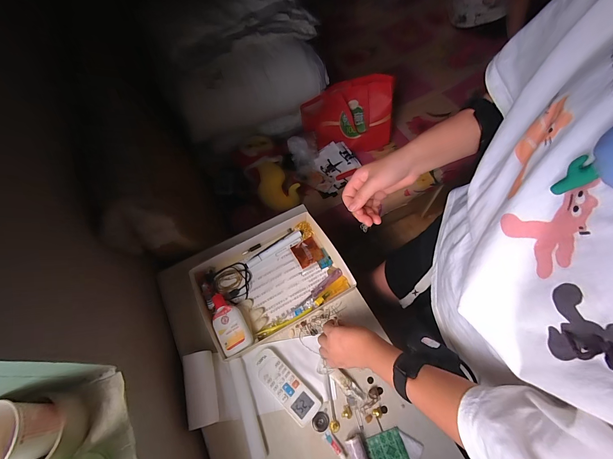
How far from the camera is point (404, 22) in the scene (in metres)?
1.54

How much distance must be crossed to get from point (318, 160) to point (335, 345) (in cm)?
80.6

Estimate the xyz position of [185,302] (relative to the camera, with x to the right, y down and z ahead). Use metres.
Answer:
(-0.280, 0.169, 0.665)

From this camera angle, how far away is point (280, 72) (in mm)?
1013

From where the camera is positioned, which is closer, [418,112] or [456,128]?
[456,128]

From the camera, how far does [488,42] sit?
54.25 inches

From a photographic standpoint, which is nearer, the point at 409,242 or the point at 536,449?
the point at 536,449

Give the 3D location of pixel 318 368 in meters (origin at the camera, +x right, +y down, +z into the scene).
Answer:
(0.023, 0.272, 0.560)

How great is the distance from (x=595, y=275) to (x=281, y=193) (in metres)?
0.88

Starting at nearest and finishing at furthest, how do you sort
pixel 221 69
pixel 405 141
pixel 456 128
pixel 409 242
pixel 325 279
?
pixel 456 128 < pixel 325 279 < pixel 221 69 < pixel 405 141 < pixel 409 242

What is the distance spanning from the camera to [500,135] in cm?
31.5

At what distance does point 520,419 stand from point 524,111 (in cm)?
29.4

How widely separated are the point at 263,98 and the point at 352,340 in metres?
0.89

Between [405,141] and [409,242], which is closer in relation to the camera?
[405,141]

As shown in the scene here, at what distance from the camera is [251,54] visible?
957mm

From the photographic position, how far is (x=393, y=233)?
1441 millimetres

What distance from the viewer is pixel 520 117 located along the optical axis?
0.29 m

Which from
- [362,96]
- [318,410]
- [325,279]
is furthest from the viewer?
[362,96]

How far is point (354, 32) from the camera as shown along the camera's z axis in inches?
57.00

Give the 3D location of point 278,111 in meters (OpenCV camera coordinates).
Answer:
(-0.104, -0.445, 1.079)

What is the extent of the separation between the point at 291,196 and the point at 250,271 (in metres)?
0.40

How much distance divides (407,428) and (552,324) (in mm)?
396

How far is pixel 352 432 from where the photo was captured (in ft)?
1.69
